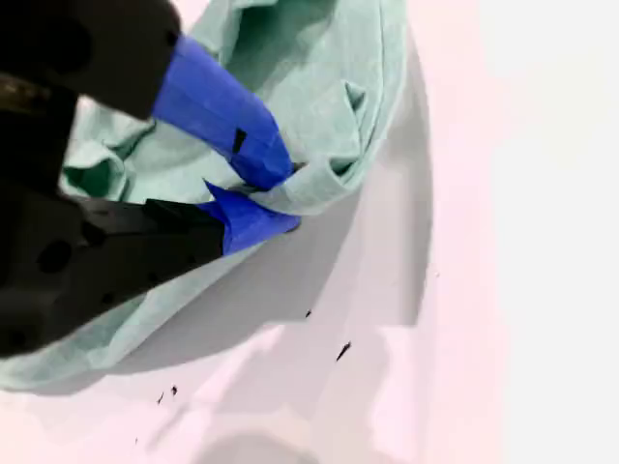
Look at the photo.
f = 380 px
**Question:** What's the camera's distance to the spot at (521,118)?
[1] 12 cm
[2] 25 cm
[3] 54 cm
**Answer:** 1

**Question:** what's the real distance the spot at (579,139) to the spot at (589,52)
[1] 3 cm
[2] 12 cm
[3] 6 cm
[4] 24 cm
**Answer:** 1

**Question:** What is the distance between the spot at (521,118) and the spot at (384,253), measured point to point?
[1] 3 cm
[2] 4 cm
[3] 6 cm
[4] 9 cm
**Answer:** 3

**Question:** Okay, the spot at (593,436) versus the spot at (502,57): which one's closer to the camera?
[1] the spot at (502,57)
[2] the spot at (593,436)
**Answer:** 2

**Question:** Please report the distance between the lens and the spot at (579,139).
[1] 6 cm
[2] 11 cm
**Answer:** 2

**Question:** Where along the depth axis is the spot at (460,361), counting from the camera?
[1] 21 cm
[2] 6 cm
[3] 11 cm
[4] 40 cm
**Answer:** 3

**Question:** Camera-to-spot at (384,253) range?
[1] 90 cm
[2] 25 cm
[3] 47 cm
[4] 13 cm
**Answer:** 4

